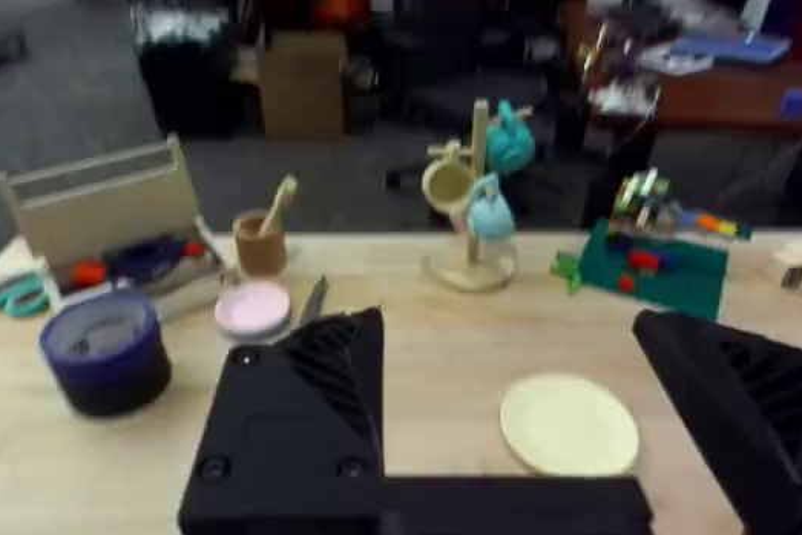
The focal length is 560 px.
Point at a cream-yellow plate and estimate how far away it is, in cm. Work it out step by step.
Pixel: (569, 425)
Edge pixels: (500, 424), (637, 424)
Apparent size = 637 - 500 = 137 px
Physical size ≈ 12.0 cm
Depth = focal length * physical size / apparent size = 560 * 12.0 / 137 = 49.1 cm
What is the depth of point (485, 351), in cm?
57.0
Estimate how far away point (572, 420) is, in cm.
49.8
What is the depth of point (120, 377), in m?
0.486
